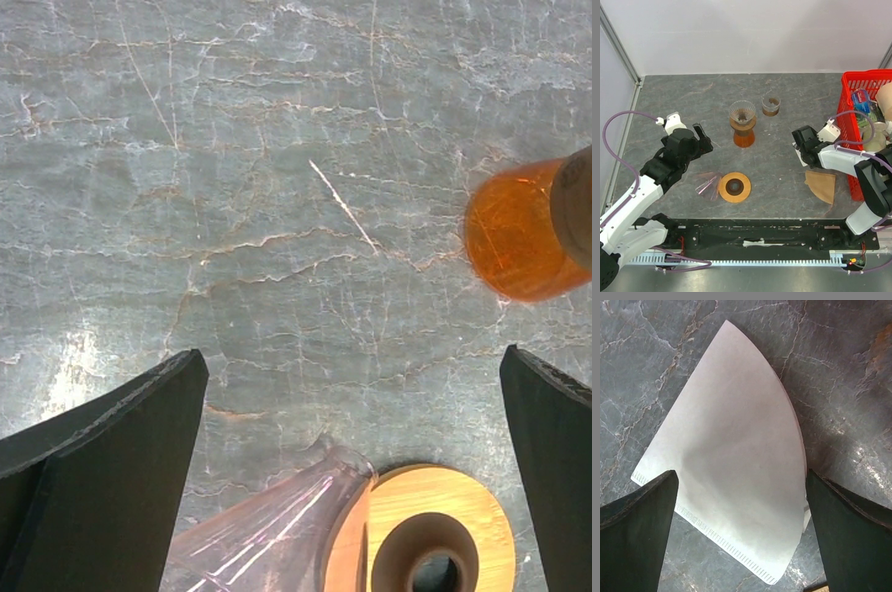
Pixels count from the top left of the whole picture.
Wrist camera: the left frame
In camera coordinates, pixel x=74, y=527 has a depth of 0.08 m.
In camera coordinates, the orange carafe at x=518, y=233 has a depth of 0.29 m.
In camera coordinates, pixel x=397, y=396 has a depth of 0.32 m.
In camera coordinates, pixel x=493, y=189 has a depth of 0.32 m.
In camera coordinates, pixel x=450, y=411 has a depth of 0.32 m.
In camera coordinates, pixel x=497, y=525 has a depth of 0.31 m.
